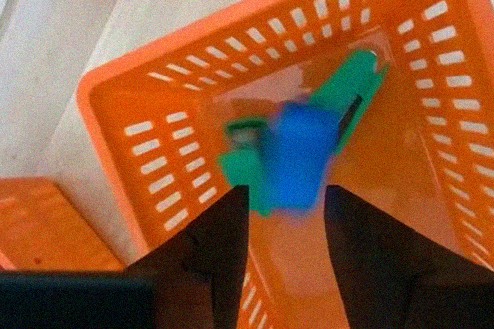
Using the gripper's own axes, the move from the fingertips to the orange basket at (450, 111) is 55 millimetres to the right, 23 millimetres up and 18 millimetres forward.
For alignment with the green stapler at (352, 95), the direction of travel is right.
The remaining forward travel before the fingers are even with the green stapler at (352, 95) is 32 millimetres.
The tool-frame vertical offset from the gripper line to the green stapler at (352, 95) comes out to 25 millimetres up.
